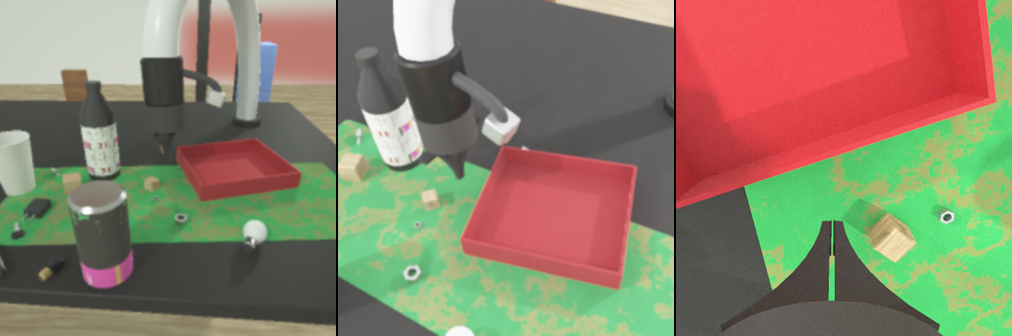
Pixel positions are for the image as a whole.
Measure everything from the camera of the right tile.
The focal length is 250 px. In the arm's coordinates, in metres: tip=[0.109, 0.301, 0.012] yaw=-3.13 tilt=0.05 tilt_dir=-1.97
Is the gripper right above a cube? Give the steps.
Cube: pixel (891, 238)
Spot straight below the gripper: (831, 194)
Gap right in the picture ≈ 0.039 m
Gap up in the picture ≈ -0.020 m
Picture right, in the arm's axes = (cos(yaw), sin(yaw)) = (cos(-3.13), sin(-3.13)) = (-1.000, -0.012)
Picture up, in the arm's axes = (-sin(yaw), cos(yaw)) = (0.012, -1.000)
Move = gap right · picture right + gap up · picture up = 0.039 · (-1.000, -0.012) + (-0.020) · (0.012, -1.000) = (-0.039, 0.020) m
Target = tip + move = (0.109, 0.301) + (-0.039, 0.020) = (0.070, 0.321) m
Distance to move = √((-0.039)² + 0.020²) = 0.044 m
Lined up (within 0.02 m)? 0.044 ≥ 0.02, so no
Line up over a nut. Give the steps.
Nut: pixel (947, 218)
Spot straight below the gripper: (831, 194)
Gap right in the picture ≈ 0.084 m
Gap up in the picture ≈ -0.018 m
Picture right, in the arm's axes = (cos(yaw), sin(yaw)) = (cos(-3.13), sin(-3.13)) = (-1.000, -0.012)
Picture up, in the arm's axes = (-sin(yaw), cos(yaw)) = (0.012, -1.000)
Move = gap right · picture right + gap up · picture up = 0.084 · (-1.000, -0.012) + (-0.018) · (0.012, -1.000) = (-0.084, 0.017) m
Target = tip + move = (0.109, 0.301) + (-0.084, 0.017) = (0.025, 0.318) m
Distance to move = √((-0.084)² + 0.017²) = 0.086 m
Lined up before the move (within 0.02 m)? 0.086 ≥ 0.02, so no
